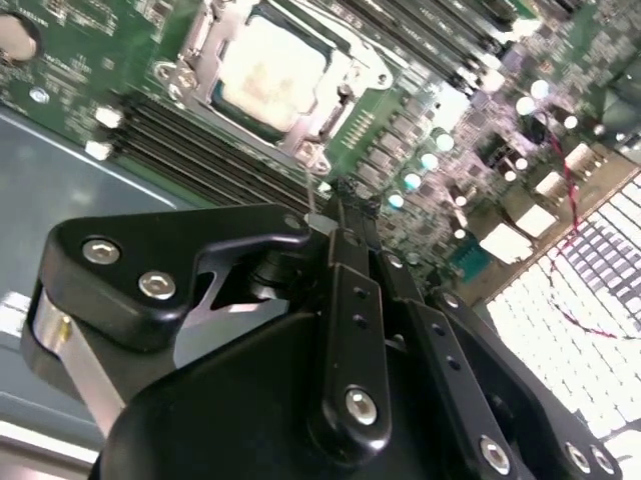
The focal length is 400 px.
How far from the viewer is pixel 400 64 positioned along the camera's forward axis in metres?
0.191

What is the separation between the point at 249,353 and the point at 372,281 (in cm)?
4.0

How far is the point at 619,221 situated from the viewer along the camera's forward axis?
0.579ft

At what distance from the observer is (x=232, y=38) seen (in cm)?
18.2

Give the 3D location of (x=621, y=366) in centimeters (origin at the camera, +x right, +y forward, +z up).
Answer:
(11.4, 14.8, -4.8)

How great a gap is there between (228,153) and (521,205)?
15.9 centimetres

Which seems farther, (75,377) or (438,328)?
(438,328)

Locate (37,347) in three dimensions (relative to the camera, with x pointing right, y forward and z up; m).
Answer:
(-0.057, 0.079, -0.022)

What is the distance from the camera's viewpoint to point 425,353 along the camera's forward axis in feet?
0.274

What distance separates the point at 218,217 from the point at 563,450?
0.291 feet

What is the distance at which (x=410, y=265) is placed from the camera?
25.6 cm

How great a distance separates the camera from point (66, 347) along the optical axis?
0.073 metres

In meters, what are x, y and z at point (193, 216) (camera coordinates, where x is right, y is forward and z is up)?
(-0.030, 0.094, 0.005)

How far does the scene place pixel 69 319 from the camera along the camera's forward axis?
0.071 meters

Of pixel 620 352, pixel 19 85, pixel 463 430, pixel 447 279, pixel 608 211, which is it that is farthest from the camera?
pixel 447 279

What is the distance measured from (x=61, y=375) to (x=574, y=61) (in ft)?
0.768

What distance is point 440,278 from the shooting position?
24.9 cm

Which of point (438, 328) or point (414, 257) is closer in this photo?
point (438, 328)

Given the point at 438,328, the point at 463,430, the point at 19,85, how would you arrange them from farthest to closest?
the point at 19,85, the point at 438,328, the point at 463,430

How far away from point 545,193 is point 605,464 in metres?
0.160

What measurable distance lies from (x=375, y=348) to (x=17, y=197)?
9.65 inches

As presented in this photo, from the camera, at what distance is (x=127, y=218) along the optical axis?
8.3 centimetres

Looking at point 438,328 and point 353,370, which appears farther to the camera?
point 438,328
